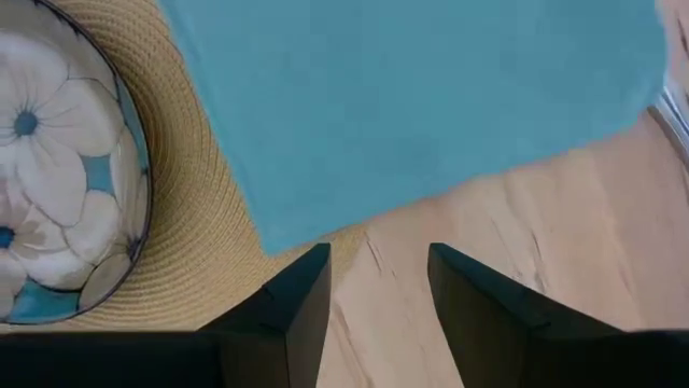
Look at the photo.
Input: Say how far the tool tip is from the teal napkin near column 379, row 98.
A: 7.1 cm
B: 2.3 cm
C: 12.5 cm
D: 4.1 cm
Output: C
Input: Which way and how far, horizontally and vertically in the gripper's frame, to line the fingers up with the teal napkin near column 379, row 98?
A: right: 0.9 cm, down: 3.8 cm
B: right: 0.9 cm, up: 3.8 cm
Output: B
